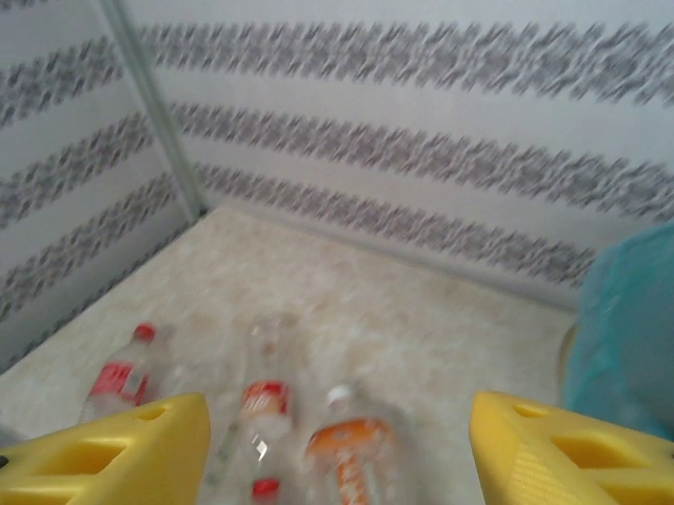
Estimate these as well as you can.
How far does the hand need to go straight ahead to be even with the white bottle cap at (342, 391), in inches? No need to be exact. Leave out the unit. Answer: 12
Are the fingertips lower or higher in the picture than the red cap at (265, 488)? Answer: higher
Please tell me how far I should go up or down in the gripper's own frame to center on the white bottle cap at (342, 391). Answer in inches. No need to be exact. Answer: down by 11
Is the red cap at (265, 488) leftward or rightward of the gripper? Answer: left
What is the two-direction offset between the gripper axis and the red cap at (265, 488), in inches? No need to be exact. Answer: left by 3, down by 13
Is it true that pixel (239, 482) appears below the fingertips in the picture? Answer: yes
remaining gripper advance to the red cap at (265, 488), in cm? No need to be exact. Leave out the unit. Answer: 21
